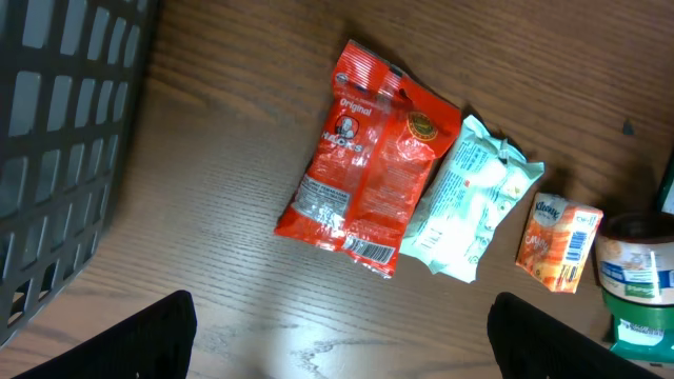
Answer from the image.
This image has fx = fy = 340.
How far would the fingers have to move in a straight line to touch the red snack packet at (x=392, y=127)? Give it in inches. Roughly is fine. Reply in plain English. About 7 inches from the red snack packet at (x=392, y=127).
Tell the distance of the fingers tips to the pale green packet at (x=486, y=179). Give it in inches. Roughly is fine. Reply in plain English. Approximately 9 inches.
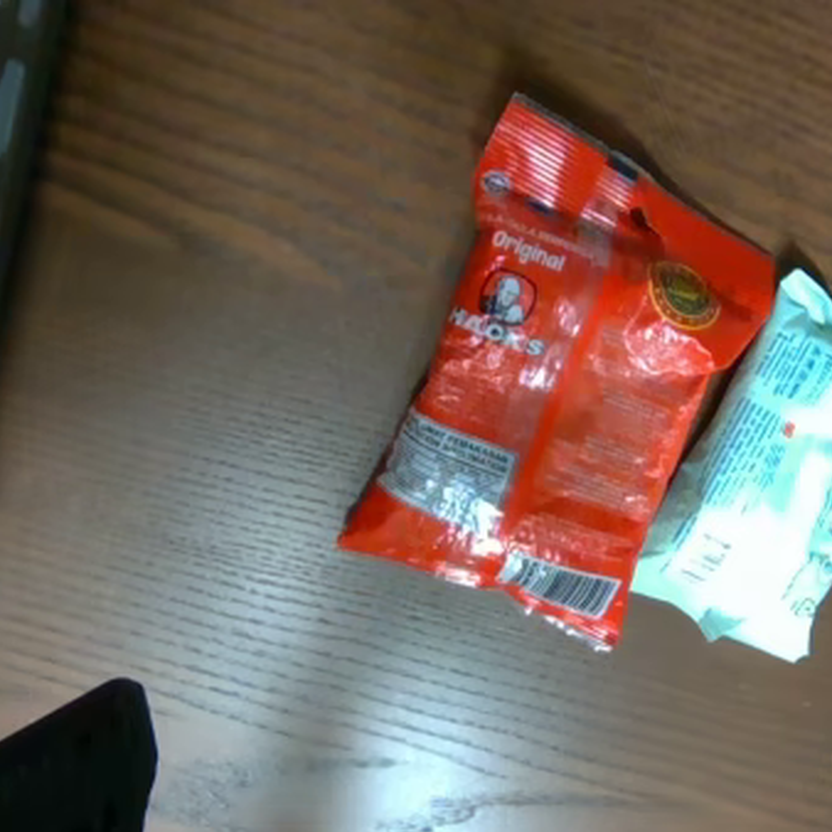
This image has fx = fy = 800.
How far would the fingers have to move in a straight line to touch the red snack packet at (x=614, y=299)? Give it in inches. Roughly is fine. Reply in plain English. About 7 inches from the red snack packet.
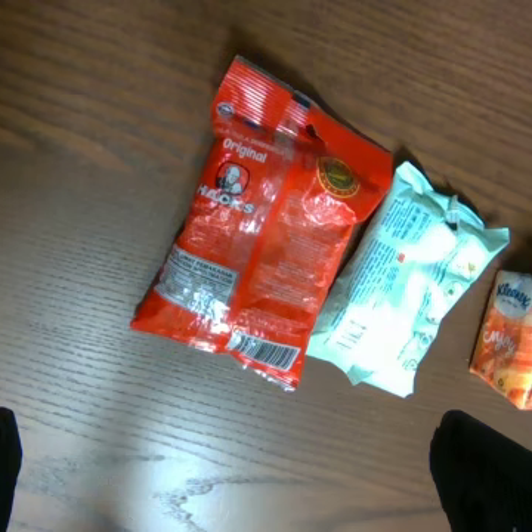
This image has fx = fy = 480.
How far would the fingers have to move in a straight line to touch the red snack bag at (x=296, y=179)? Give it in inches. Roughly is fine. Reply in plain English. About 7 inches from the red snack bag.
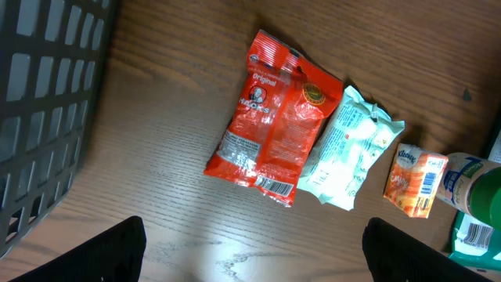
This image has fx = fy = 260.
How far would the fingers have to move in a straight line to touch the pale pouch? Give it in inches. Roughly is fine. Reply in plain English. About 9 inches from the pale pouch.
